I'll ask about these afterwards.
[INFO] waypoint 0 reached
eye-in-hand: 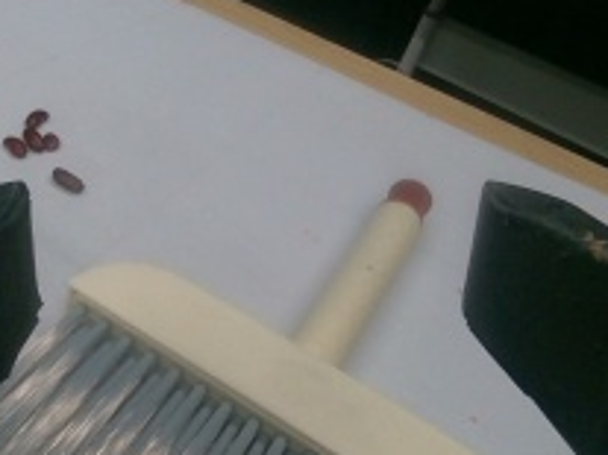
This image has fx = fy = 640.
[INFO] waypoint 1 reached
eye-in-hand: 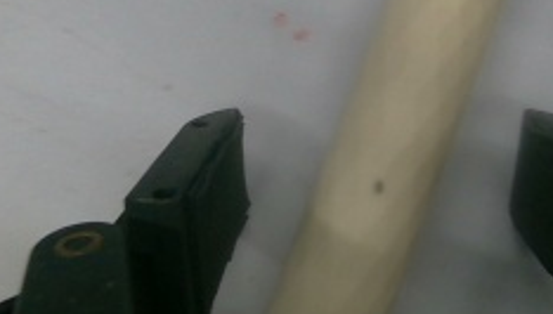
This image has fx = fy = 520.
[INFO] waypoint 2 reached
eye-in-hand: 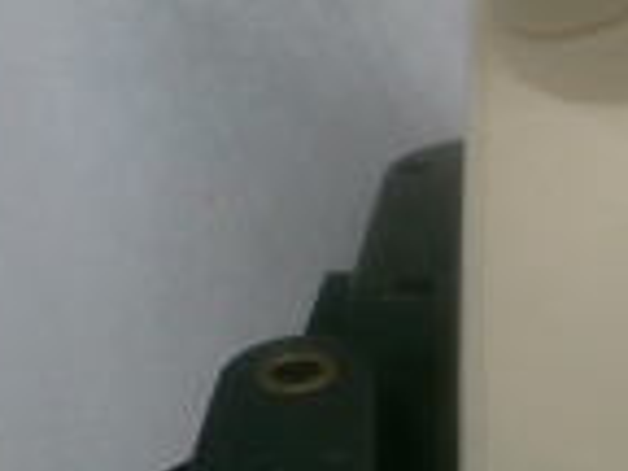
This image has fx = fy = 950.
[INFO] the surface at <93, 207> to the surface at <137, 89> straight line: 1.2 inches.
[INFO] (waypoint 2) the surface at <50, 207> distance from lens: 7.8 inches.
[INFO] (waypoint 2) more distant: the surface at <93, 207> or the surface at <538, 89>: The surface at <93, 207>.
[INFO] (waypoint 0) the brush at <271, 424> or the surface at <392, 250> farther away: The surface at <392, 250>.
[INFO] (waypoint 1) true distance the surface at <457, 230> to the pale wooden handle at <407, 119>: 1.1 inches.
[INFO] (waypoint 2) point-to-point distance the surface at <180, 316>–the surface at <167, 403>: 0.7 inches.
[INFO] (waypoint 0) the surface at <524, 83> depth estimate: 66.0 inches.
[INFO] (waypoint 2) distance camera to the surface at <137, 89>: 8.3 inches.
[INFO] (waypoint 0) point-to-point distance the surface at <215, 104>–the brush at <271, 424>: 8.6 inches.
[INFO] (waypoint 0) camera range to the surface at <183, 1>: 18.7 inches.
